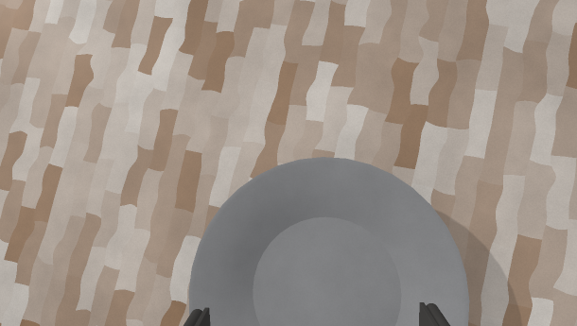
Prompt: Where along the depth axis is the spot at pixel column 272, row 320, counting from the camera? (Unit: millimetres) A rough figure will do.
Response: Approx. 250 millimeters

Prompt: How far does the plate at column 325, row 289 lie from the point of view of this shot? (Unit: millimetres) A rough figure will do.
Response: Approx. 246 millimeters

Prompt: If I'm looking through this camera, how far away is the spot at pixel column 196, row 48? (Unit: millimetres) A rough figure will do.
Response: Approx. 302 millimeters

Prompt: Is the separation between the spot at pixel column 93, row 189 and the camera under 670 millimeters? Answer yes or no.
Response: Yes

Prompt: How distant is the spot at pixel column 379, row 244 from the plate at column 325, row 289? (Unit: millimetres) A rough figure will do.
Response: Approx. 45 millimeters

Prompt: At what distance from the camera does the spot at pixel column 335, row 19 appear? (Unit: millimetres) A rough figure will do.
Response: Approx. 282 millimeters

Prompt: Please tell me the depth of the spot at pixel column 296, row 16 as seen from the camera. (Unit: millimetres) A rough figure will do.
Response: Approx. 289 millimeters

